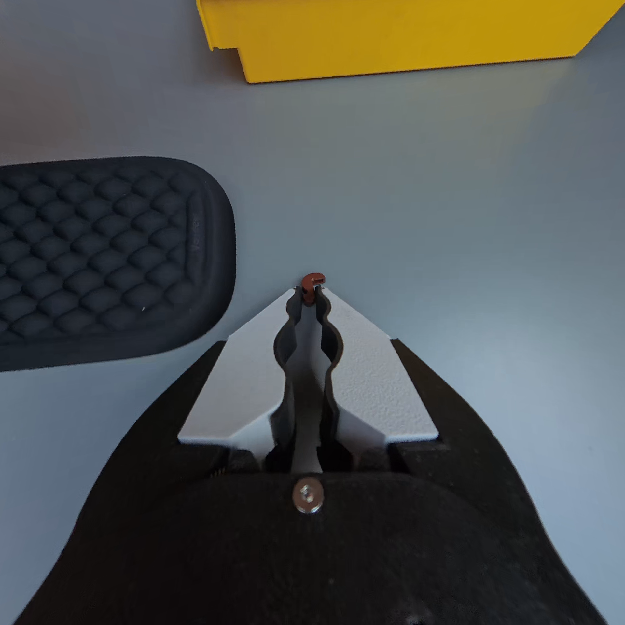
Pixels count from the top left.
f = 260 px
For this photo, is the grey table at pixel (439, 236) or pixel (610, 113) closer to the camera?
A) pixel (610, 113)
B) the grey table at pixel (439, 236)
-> B) the grey table at pixel (439, 236)
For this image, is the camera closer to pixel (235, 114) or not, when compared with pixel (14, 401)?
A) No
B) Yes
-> A) No
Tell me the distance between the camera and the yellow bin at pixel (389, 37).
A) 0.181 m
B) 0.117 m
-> A) 0.181 m
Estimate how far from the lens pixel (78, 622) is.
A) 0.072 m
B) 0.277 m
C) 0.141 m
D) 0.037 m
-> D) 0.037 m
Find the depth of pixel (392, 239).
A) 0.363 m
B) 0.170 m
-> B) 0.170 m
